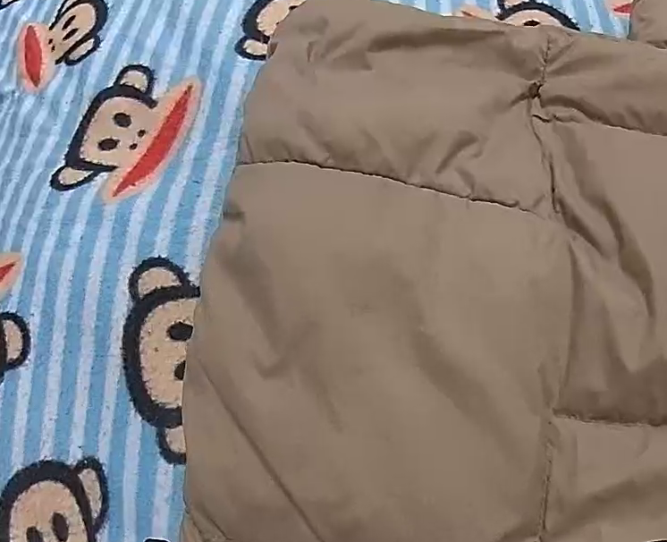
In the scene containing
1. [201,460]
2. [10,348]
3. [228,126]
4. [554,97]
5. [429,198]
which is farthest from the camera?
[228,126]

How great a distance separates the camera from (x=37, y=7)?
1.064 feet

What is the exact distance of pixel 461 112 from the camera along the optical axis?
180mm

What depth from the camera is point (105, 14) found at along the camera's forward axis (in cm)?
30.5

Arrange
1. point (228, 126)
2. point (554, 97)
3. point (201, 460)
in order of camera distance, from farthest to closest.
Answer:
point (228, 126) > point (554, 97) > point (201, 460)

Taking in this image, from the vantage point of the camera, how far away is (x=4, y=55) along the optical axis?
1.015 feet

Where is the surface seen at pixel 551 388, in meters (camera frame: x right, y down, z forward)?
(0.060, 0.031, 0.141)

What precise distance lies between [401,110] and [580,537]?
14.2cm

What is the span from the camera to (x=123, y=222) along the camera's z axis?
241 mm

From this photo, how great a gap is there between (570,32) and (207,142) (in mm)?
171

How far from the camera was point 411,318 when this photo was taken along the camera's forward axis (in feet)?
0.487

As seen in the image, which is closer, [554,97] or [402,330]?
[402,330]

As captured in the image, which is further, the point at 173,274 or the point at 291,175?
the point at 173,274

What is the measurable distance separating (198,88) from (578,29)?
0.217 meters

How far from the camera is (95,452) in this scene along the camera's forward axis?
0.660 feet

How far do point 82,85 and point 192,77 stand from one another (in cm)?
6.9

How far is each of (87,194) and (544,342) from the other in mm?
217

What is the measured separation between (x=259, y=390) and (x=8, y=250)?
180mm

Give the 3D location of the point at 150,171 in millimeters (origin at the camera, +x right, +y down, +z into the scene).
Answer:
(-88, -51, 255)

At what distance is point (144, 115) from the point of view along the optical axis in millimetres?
273

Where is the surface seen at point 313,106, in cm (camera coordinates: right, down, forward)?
(-0.8, -5.5, 17.8)

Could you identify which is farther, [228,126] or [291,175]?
[228,126]

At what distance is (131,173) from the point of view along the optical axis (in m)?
0.256
